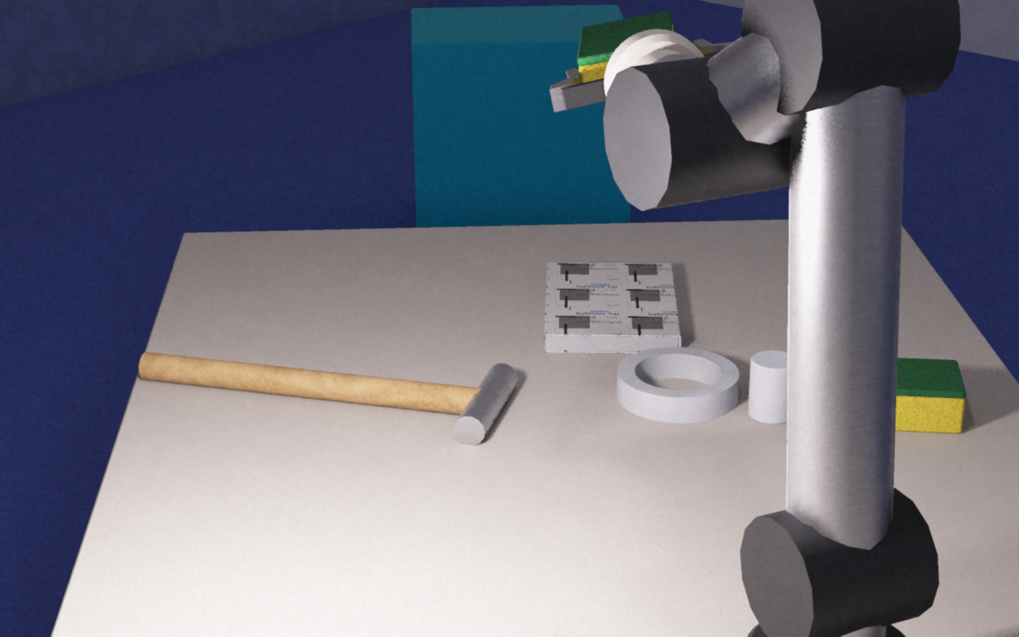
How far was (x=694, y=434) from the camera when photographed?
1.523m

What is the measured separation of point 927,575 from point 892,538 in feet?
0.109

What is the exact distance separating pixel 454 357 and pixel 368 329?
4.28 inches

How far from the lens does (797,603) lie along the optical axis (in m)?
1.102

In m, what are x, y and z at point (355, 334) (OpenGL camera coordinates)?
(-0.146, -0.015, -1.721)

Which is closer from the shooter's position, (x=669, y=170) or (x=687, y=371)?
(x=669, y=170)

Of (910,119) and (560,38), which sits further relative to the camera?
(910,119)

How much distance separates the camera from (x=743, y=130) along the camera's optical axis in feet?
3.413

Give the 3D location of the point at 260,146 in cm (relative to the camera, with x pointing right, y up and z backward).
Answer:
(-58.5, 40.3, -426.0)

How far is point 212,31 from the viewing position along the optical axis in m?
5.008

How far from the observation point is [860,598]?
3.605ft

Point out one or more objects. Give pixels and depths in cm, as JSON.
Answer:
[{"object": "book", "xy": [610, 307], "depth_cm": 173.2}]

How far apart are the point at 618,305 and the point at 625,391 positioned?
0.190 m

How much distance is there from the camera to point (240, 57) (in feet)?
16.450

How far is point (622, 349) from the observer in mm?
1679

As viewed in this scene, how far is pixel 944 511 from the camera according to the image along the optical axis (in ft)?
4.590

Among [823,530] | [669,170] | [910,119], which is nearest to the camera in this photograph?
[669,170]

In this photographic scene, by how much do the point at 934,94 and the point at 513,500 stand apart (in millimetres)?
3477
